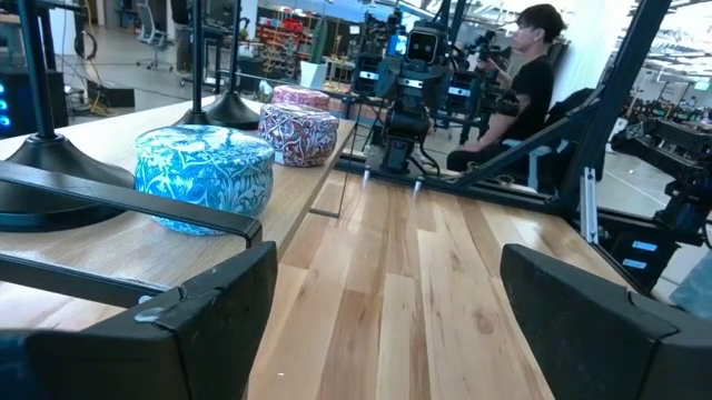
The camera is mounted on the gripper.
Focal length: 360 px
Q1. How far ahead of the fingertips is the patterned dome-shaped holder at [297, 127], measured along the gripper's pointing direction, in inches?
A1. 6.8 inches.

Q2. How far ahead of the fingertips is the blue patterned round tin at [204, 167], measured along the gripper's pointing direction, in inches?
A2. 2.4 inches.

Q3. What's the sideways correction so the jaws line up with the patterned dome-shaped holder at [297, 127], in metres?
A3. 0.056 metres to the left.

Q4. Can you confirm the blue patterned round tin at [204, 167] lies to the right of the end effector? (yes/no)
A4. No.

